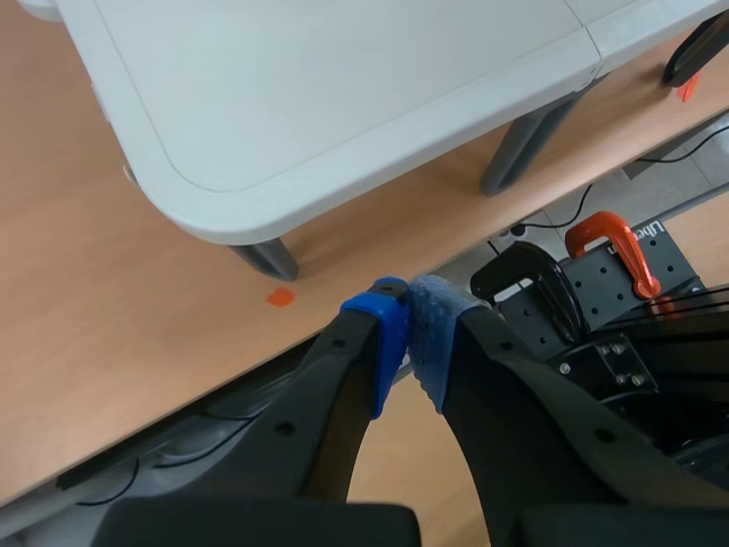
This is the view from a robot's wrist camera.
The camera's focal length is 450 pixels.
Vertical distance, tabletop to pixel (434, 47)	21.8 cm.
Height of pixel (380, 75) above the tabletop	21.7 cm.
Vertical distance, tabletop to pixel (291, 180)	21.6 cm.
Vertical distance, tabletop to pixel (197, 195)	22.0 cm.
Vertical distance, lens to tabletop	45.3 cm.
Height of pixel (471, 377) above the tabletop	35.3 cm.
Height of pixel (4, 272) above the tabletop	0.0 cm.
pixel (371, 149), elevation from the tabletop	21.6 cm.
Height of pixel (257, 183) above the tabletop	21.8 cm.
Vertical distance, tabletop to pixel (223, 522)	40.5 cm.
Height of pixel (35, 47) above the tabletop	0.0 cm.
